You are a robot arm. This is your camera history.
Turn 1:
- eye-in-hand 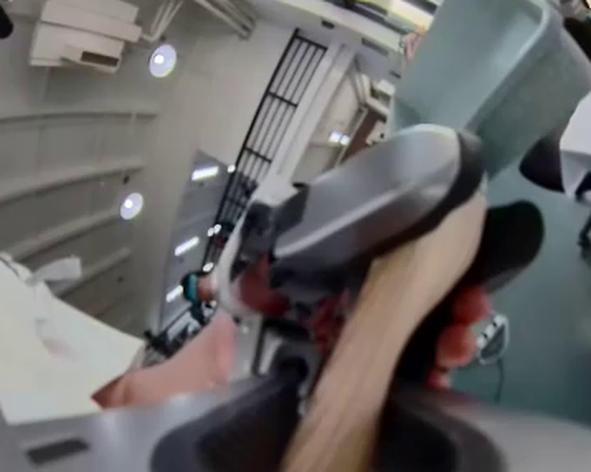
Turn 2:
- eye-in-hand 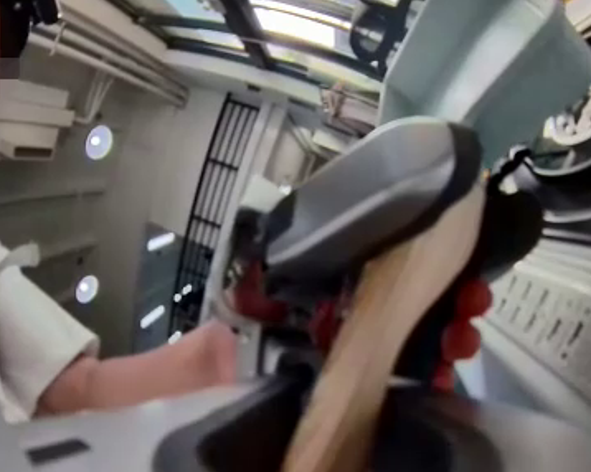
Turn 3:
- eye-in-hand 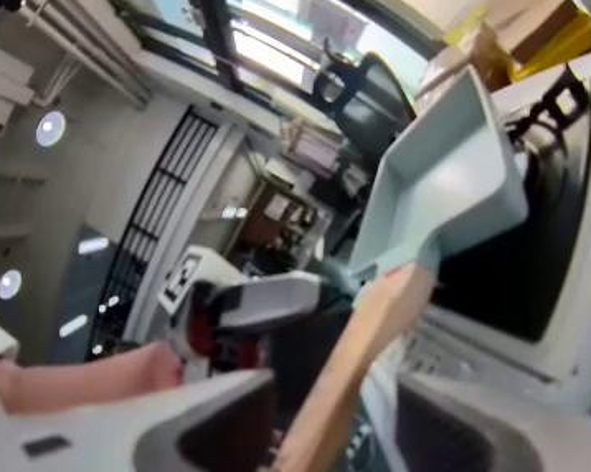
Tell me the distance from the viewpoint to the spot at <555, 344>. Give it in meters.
approx. 0.12 metres
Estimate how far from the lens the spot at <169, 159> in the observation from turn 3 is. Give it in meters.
approx. 4.47 metres
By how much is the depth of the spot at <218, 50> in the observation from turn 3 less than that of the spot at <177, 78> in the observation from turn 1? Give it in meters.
2.54 metres
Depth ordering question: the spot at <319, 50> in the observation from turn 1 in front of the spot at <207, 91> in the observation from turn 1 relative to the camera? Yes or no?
yes
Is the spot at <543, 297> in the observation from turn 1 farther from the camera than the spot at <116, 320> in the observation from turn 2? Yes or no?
no
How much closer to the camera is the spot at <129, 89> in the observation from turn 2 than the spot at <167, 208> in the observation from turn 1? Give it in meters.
1.75 metres
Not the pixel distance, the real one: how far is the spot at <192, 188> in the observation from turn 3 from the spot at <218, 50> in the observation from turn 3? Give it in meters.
approx. 2.51 metres
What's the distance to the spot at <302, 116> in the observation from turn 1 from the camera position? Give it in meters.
approx. 4.40 metres
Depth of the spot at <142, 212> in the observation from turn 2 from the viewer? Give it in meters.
approx. 5.17 metres
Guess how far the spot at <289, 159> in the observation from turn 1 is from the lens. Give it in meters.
approx. 4.77 metres
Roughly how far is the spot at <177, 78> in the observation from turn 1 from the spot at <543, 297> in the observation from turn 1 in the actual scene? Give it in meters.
approx. 6.82 metres
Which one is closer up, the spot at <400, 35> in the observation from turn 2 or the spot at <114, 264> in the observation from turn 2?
the spot at <400, 35> in the observation from turn 2
